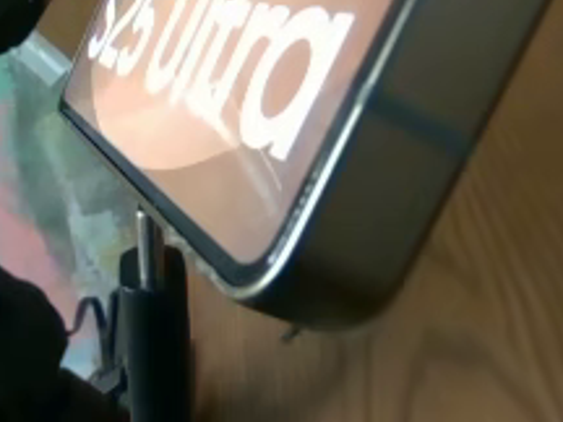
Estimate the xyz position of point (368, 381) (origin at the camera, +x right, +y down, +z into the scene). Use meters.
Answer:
(0.042, 0.087, 0.440)

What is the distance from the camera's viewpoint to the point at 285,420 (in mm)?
465

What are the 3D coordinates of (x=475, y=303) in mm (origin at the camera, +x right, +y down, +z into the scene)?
(91, 45, 425)

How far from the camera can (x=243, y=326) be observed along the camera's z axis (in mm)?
552

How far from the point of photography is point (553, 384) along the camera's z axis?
1.195 ft

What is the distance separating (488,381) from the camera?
38.8cm

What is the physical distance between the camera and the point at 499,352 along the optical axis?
0.40 m

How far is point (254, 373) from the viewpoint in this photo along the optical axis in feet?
1.68

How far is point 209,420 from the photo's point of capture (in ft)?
1.68

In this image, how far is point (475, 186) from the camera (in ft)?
1.59

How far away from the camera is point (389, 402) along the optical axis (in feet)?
1.38
